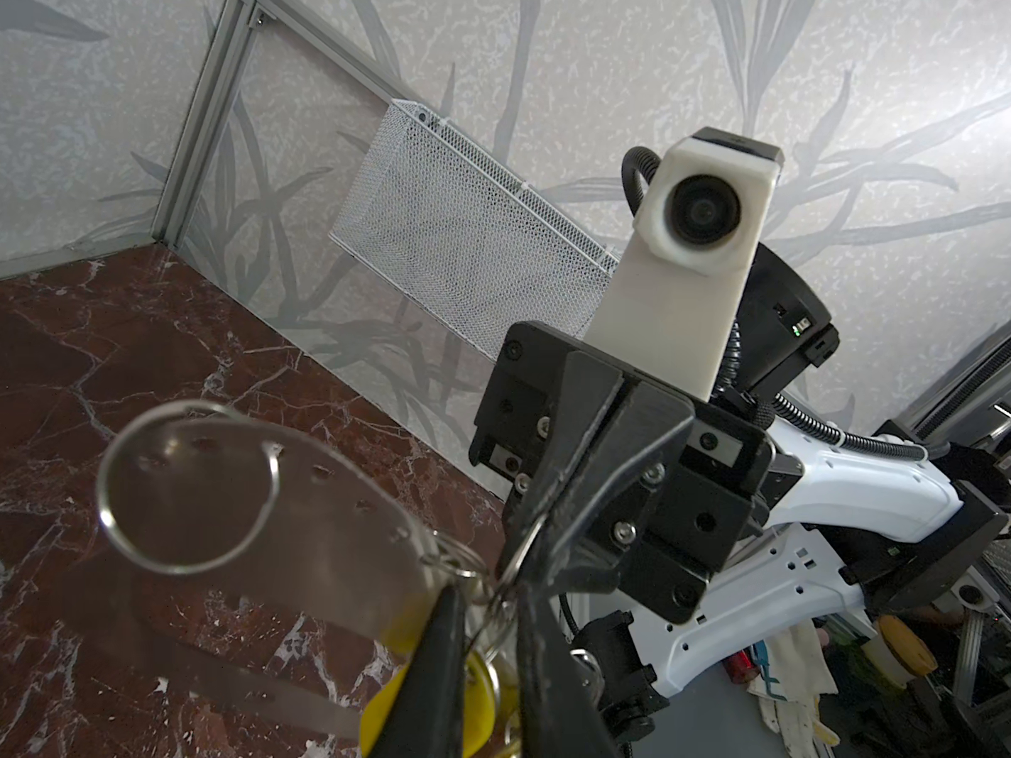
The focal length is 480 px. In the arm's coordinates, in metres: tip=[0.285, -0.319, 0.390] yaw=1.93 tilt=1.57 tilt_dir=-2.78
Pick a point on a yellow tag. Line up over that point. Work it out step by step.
Yellow tag: at (477, 719)
Going straight down, the gripper lands at: (487, 614)
Gap right in the picture ≈ 0.001 m
Gap up in the picture ≈ -0.014 m
Picture right, in the arm's axes = (cos(yaw), sin(yaw)) = (cos(1.93), sin(1.93)) = (-0.352, 0.936)
Picture up, in the arm's axes = (-sin(yaw), cos(yaw)) = (-0.936, -0.352)
Move = gap right × picture right + gap up × picture up = 0.001 × (-0.352, 0.936) + (-0.014) × (-0.936, -0.352) = (0.013, 0.006) m
New position = tip + move = (0.285, -0.319) + (0.013, 0.006) = (0.298, -0.313) m
Length of the move = √(0.013² + 0.006²) = 0.014 m
Lined up before moving (within 0.02 m)? 0.014 < 0.02, so yes
